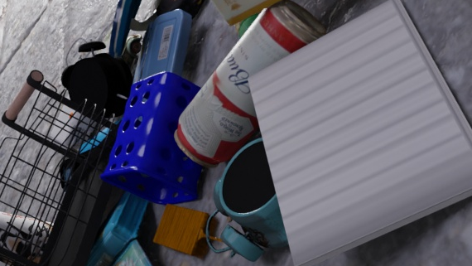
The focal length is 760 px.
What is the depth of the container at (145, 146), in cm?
80.6
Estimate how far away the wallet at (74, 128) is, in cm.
113.6
